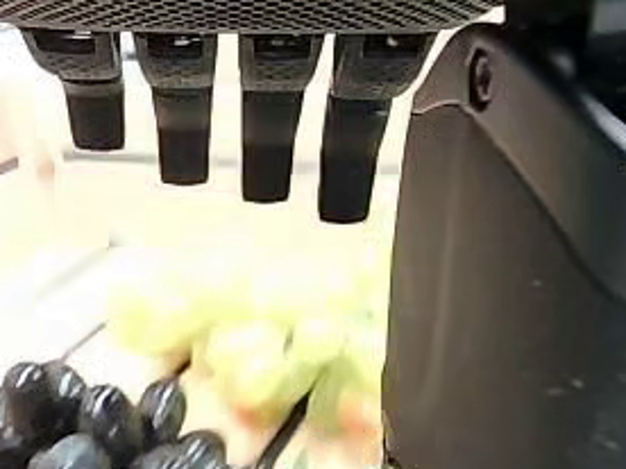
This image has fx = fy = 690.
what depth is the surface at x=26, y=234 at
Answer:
Approx. 0.469 meters.
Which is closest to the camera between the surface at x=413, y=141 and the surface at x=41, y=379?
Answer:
The surface at x=413, y=141.
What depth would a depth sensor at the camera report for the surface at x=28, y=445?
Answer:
Approx. 0.241 meters.
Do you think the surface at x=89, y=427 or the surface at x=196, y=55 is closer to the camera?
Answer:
The surface at x=196, y=55.
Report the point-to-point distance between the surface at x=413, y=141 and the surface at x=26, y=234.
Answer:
Approx. 0.437 meters.
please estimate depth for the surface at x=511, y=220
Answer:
Approx. 0.070 meters.
